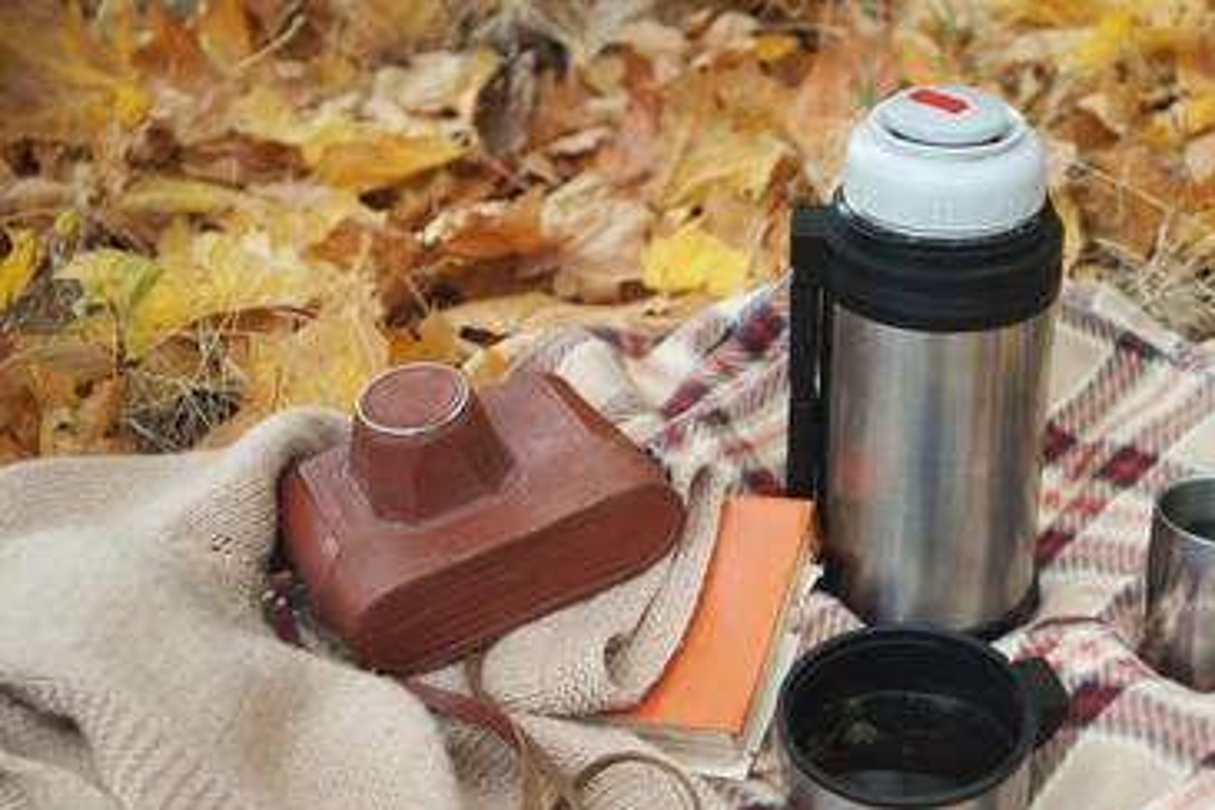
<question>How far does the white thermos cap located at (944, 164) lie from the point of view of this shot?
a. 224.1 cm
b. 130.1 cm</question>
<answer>b</answer>
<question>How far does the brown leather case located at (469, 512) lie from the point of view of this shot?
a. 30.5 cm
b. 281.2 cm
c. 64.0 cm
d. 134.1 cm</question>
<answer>d</answer>
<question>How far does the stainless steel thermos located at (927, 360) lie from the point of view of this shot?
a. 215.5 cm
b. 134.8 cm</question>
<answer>b</answer>
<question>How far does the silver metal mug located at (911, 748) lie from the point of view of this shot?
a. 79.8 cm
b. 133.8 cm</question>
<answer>b</answer>
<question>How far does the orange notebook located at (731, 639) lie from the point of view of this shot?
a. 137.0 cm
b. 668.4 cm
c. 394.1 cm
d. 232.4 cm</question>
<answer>a</answer>
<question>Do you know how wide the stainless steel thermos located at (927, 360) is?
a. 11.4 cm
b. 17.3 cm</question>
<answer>a</answer>
